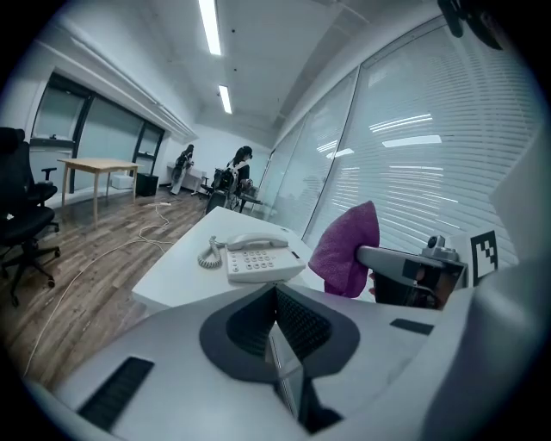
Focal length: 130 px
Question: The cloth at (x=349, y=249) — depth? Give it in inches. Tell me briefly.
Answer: Maybe 5.9 inches.

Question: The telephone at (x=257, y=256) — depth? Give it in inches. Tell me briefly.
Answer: Maybe 14.2 inches.

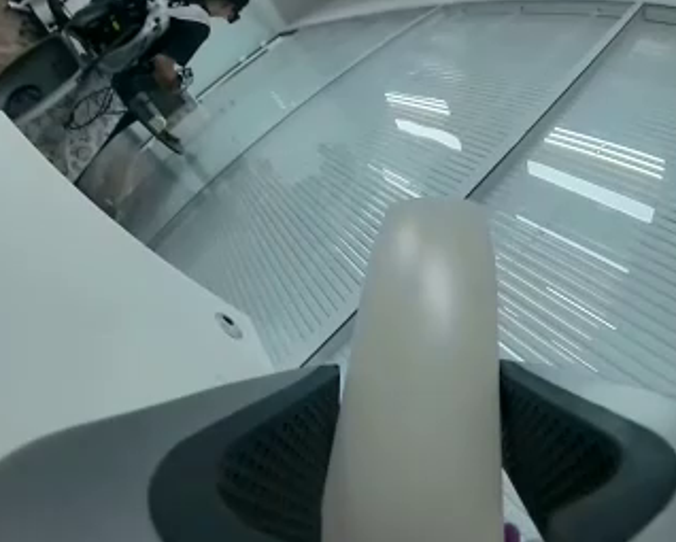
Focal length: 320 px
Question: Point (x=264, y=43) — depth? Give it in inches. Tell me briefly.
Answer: Maybe 137.2 inches.

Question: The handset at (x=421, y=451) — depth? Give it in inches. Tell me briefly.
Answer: Maybe 3.0 inches.

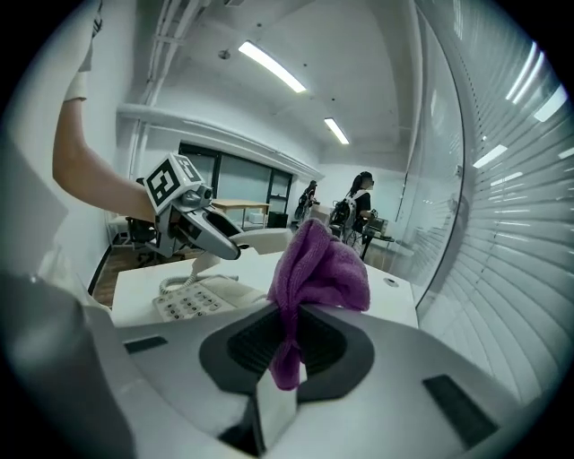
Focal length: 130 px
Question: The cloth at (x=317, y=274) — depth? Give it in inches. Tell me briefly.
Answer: Maybe 4.1 inches.

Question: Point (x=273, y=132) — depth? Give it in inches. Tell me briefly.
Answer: Maybe 117.6 inches.

